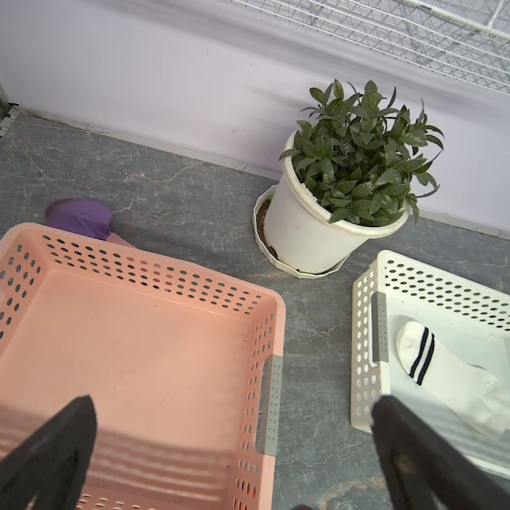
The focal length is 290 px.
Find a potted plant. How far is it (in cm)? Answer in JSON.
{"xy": [344, 199], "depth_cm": 31.1}
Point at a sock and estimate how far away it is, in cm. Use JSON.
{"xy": [466, 386], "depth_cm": 39.8}
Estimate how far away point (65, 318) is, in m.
0.34
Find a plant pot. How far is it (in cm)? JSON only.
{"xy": [310, 243], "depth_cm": 36.6}
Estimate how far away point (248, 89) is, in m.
0.44
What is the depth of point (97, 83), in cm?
45.1
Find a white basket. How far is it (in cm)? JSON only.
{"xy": [500, 333], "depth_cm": 44.9}
